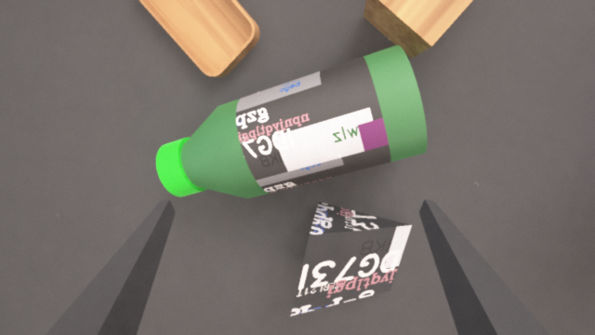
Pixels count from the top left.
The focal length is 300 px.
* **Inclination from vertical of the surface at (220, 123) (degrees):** 51
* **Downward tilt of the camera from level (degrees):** 74
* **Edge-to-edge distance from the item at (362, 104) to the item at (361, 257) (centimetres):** 2.0
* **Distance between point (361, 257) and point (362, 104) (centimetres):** 8.7
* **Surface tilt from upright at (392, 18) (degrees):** 1
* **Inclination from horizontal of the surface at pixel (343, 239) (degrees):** 39
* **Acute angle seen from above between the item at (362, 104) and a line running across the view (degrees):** 17
